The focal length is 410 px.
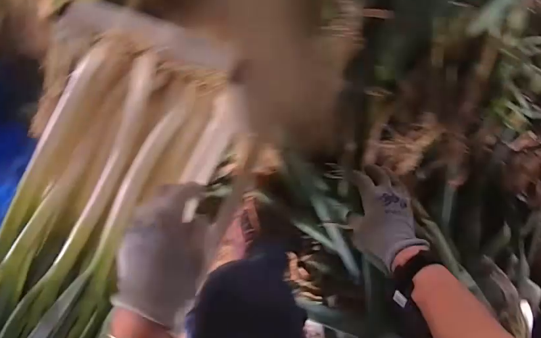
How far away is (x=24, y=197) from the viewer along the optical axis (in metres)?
0.495

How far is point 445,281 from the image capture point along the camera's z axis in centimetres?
37.5

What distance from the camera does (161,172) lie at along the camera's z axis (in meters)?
0.544

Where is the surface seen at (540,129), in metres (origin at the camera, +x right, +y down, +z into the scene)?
(0.640, -0.090, 0.798)

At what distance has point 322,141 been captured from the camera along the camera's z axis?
2.244ft

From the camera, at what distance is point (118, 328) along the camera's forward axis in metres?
0.285

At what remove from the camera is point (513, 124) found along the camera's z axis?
75.6cm

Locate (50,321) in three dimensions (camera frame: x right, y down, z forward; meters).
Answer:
(-0.270, 0.190, 0.421)

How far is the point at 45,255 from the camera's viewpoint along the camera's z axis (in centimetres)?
51.4

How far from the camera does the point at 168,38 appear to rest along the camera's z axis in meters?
0.533

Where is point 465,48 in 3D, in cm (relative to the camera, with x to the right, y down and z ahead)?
(39.3, -23.9, 71.8)

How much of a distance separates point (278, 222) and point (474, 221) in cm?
38.7

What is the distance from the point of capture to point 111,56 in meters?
0.545
